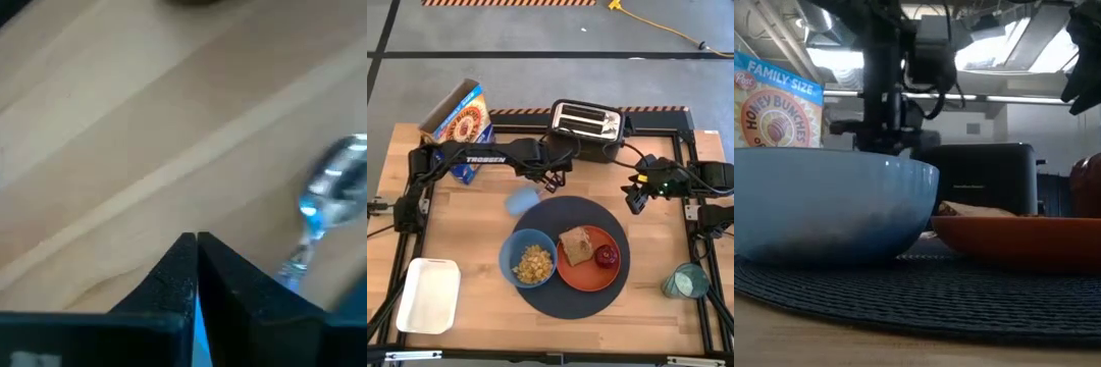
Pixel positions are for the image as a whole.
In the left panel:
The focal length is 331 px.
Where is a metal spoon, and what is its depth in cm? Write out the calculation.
Pixel: (335, 199)
Edge pixels: (303, 189), (346, 222)
Size in the image = √((346 − 303)² + (222 − 189)²) = 54 px
Physical size ≈ 2.8 cm
Depth = focal length × physical size / size in the image = 331 × 2.8 / 54 = 17.2 cm
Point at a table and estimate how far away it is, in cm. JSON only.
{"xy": [139, 133], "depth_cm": 20.4}
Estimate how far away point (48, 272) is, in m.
0.22
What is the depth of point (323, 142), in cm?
17.8
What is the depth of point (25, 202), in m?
0.22
